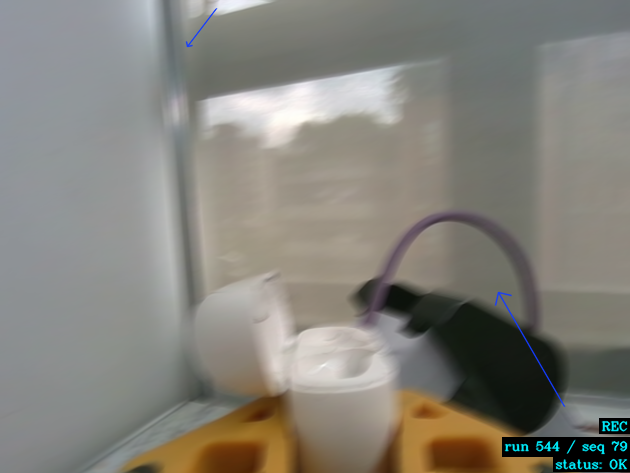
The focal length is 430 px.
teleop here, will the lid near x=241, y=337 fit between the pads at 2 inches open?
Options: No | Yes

Yes

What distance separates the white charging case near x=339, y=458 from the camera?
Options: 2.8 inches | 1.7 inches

2.8 inches

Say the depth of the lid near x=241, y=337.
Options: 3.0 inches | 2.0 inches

3.0 inches

